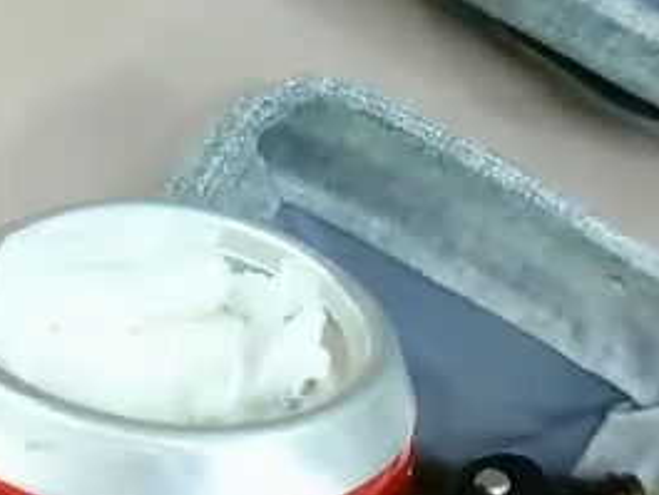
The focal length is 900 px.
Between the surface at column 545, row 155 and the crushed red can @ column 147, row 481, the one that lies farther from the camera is the surface at column 545, row 155.
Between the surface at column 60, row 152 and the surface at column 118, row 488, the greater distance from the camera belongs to the surface at column 60, row 152.
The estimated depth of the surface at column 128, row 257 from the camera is 119 mm.
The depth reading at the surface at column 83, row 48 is 316 mm.
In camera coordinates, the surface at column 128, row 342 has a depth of 108 mm.
